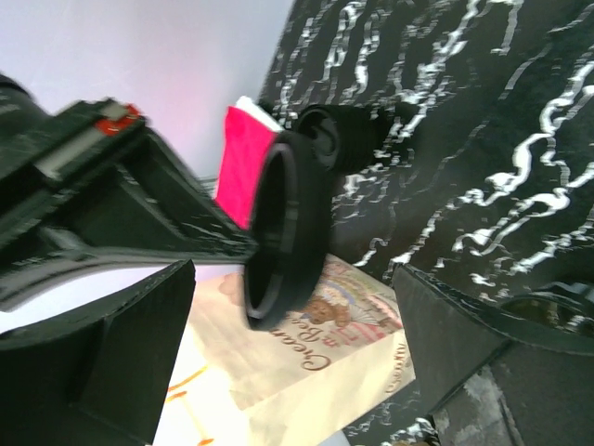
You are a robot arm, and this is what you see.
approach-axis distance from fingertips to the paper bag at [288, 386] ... 16 millimetres
